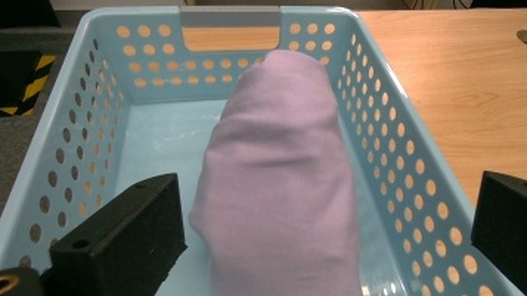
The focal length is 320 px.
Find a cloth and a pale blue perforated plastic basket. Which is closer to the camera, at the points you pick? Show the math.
Cloth: pixel (273, 214), depth ≈ 15.4 cm
Pale blue perforated plastic basket: pixel (142, 89), depth ≈ 28.1 cm
Compare the depths: 15.4 < 28.1
Closer: cloth
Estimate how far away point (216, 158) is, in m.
0.169
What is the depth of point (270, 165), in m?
0.159
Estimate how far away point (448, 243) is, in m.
0.169
